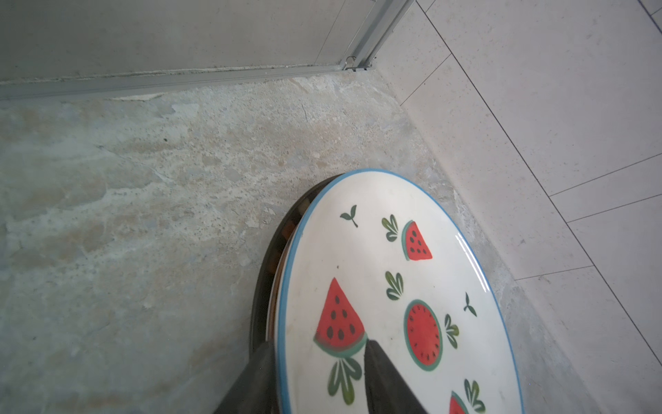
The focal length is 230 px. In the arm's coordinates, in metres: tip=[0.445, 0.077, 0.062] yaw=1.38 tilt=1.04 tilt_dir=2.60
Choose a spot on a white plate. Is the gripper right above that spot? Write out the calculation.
White plate: at (345, 249)
Spot straight below the gripper: (302, 354)
Offset right in the picture: about 0.030 m
Offset up in the picture: about 0.053 m
Picture right, in the arm's axes = (cos(yaw), sin(yaw)) = (cos(1.38), sin(1.38)) = (0.190, 0.982)
Picture up, in the arm's axes = (-sin(yaw), cos(yaw)) = (-0.982, 0.190)
Move = offset right * picture right + offset up * picture up = 0.030 * (0.190, 0.982) + 0.053 * (-0.982, 0.190) = (-0.046, 0.040) m
Goal = tip + move = (0.445, 0.077) + (-0.046, 0.040) = (0.399, 0.117) m
Distance to move = sqrt((-0.046)^2 + 0.040^2) = 0.061 m
Lined up (within 0.02 m)? 0.061 >= 0.02, so no
